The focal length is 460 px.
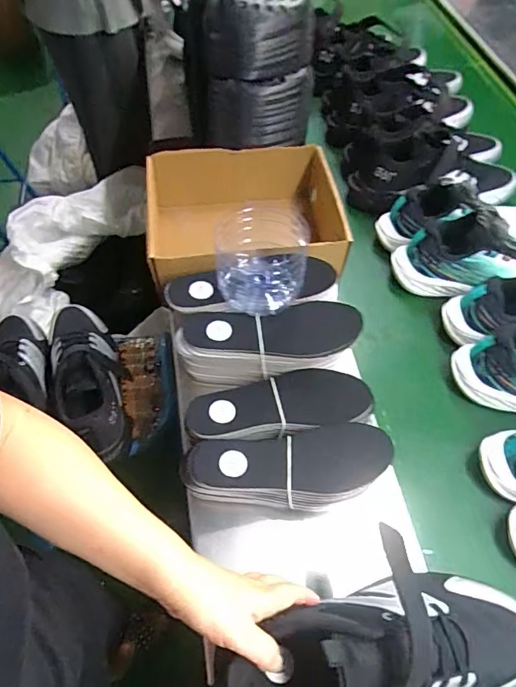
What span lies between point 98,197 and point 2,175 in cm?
66.4

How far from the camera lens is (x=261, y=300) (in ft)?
1.834

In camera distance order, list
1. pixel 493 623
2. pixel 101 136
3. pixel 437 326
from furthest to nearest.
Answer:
pixel 101 136
pixel 437 326
pixel 493 623

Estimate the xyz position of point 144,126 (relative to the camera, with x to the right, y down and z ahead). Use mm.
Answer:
(-280, -535, 1132)

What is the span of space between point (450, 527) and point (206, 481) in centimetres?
30.2

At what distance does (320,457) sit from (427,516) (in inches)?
6.74

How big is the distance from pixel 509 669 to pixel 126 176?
1244 mm

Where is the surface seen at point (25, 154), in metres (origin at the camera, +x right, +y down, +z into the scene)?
(-0.945, -0.767, 1.862)

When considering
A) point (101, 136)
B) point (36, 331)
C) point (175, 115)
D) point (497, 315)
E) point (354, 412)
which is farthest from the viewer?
point (101, 136)

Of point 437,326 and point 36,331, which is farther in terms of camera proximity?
point 36,331

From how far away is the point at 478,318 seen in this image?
2.020ft

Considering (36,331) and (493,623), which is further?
(36,331)

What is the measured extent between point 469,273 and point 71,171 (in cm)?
154.3

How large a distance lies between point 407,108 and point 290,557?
787 millimetres

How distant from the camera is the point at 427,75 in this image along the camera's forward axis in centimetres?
88.9

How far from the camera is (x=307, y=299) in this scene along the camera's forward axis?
1.899 ft

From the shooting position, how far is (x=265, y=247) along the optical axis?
23.46 inches

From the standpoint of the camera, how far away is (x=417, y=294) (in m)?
0.714

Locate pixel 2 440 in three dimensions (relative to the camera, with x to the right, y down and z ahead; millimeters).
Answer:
(-184, 70, 331)

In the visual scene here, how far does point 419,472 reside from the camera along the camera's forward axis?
574 mm

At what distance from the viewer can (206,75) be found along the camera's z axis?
0.719 m

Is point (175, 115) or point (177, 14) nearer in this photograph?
point (177, 14)

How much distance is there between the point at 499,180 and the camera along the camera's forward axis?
78.5 centimetres
